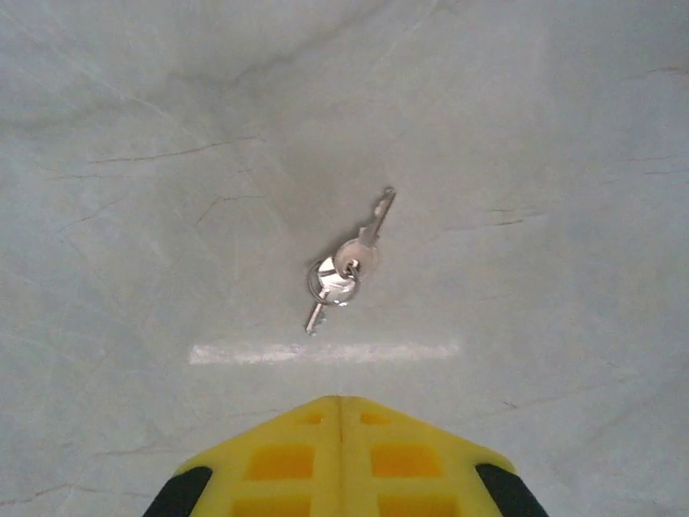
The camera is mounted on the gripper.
Calculate the distance from pixel (204, 116) to the small silvery metal key near (346, 264). A rough figure will do. Don't use digits.
=> six centimetres
distance from pixel (261, 172) to the pale marbled desk near (129, 163)? A rough figure will do. Don't use digits.
=> three centimetres
Any idea how far pixel (99, 164) is from pixel (683, 195)? A rough figure will do. Don't use digits.
=> nineteen centimetres
For this image, determine the depth of the small silvery metal key near (346, 264). A rough figure will do. Don't use digits.
=> thirteen centimetres
What's the depth to the pale marbled desk near (129, 163)? A rough figure will do. Don't use digits.
=> eleven centimetres
Work out how far pixel (627, 409) is from pixel (149, 248). A rough figure will do. Don't use digits.
=> twenty centimetres
Range to pixel (627, 409)? A rough figure will do. Don't use digits.
=> eighteen centimetres
